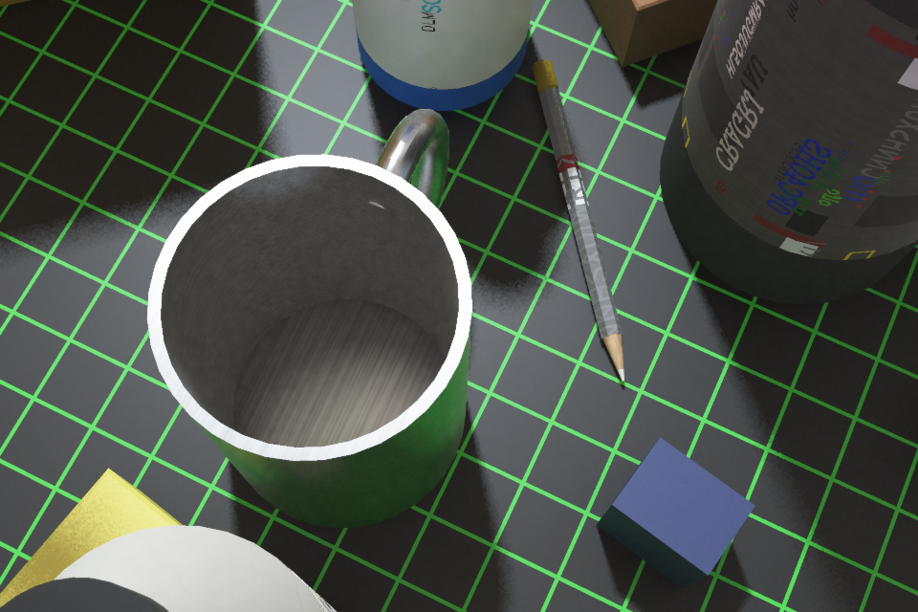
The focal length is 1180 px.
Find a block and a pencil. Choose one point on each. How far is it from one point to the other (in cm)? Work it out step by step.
Block: pixel (675, 515), depth ≈ 32.4 cm
Pencil: pixel (579, 212), depth ≈ 38.6 cm
Offset in the image plane ≈ 9.0 cm
Depth offset = 38.6 - 32.4 = 6.2 cm
Distance = sqrt(offset in the image plane^2 + depth offset^2) = sqrt(9.0^2 + 6.2^2) = 10.9 cm
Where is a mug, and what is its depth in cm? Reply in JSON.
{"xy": [323, 326], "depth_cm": 37.5}
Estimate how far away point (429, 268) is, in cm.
31.5
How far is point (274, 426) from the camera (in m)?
0.365
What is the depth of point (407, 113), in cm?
40.5
